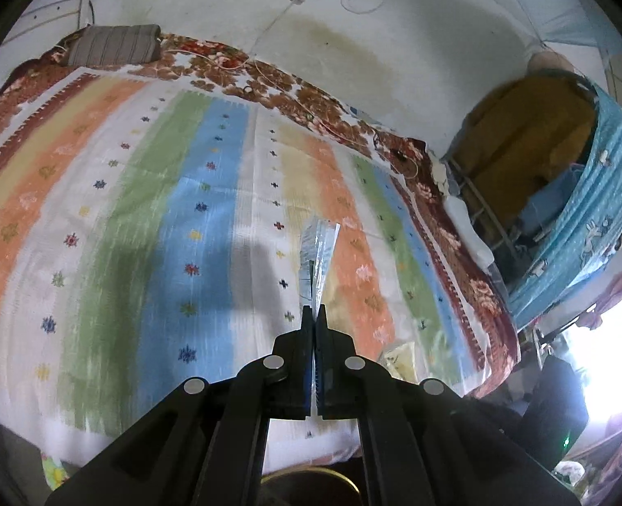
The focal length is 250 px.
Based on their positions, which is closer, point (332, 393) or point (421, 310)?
point (332, 393)

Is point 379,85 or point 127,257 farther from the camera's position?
point 379,85

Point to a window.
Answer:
[604, 351]

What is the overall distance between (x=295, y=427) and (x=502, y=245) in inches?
44.85

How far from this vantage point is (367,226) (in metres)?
0.631

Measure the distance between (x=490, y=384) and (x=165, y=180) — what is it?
977 millimetres

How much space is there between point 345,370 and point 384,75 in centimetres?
124.4

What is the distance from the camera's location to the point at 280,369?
0.247 ft

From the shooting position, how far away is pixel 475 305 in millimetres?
703

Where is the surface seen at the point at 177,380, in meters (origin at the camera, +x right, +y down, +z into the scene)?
(-0.150, 0.143, 0.227)

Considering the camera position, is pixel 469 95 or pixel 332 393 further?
pixel 469 95

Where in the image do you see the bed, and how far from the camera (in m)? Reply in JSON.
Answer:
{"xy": [104, 187], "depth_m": 0.293}

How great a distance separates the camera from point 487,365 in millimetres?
555

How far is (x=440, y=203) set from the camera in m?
1.091

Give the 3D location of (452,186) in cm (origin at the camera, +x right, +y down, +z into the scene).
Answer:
(75.9, -35.7, 116.7)

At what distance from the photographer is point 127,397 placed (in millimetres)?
181

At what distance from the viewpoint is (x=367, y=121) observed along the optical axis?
3.443ft

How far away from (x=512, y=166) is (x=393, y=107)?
26.24 inches

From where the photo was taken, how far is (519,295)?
785mm
